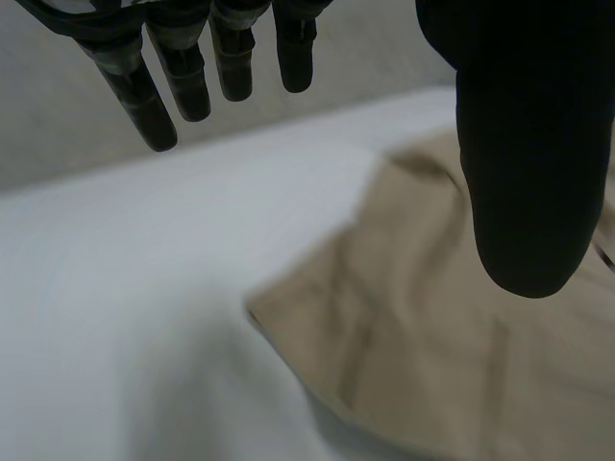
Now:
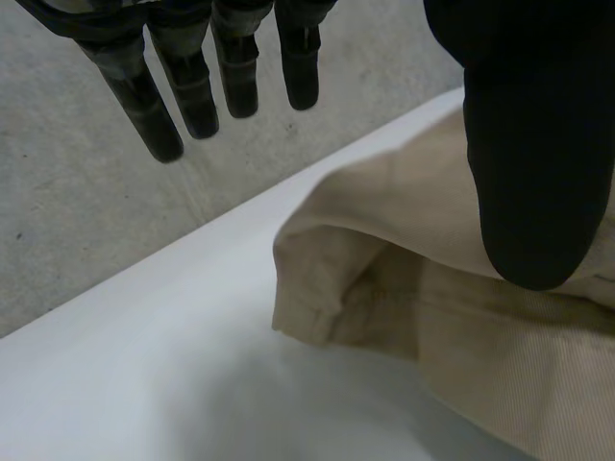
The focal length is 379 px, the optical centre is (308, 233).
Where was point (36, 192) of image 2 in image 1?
[43, 77]
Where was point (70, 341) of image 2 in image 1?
[52, 205]
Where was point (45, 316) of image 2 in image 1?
[35, 178]
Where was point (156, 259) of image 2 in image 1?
[132, 159]
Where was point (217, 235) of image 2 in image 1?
[185, 155]
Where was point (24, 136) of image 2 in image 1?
[41, 26]
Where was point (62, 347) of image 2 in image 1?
[46, 207]
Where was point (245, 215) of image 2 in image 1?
[213, 144]
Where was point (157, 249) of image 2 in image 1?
[135, 149]
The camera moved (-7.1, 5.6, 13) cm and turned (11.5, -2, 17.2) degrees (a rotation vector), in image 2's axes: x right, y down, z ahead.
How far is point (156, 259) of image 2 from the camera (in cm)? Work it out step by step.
In image 1: (132, 159)
Lens distortion: small
With the camera's turn undone = (132, 159) rotated by (-11.5, 2, -17.2) degrees = (146, 287)
Shift in y = 287 − 259 = 28 px
Pixels from centre = 287 − 233 = 54 px
Depth = (focal length × move down − pixels from centre × move ahead) / shift = (379 × 5.6 − 54 × 13) / 28 = (2122.4 − 702) / 28 = 1420.4 / 28 = 50.7 cm
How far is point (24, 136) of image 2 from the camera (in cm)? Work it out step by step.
In image 1: (41, 26)
Lens distortion: small
With the camera's turn undone = (41, 26) rotated by (-11.5, 2, -17.2) degrees = (42, 195)
Shift in y = 195 − 136 = 59 px
Pixels from centre = 195 − 233 = -38 px
Depth = (focal length × move down − pixels from centre × move ahead) / shift = (379 × 5.6 − (-38) × 13) / 59 = (2122.4 − (-494)) / 59 = 2616.4 / 59 = 44.3 cm
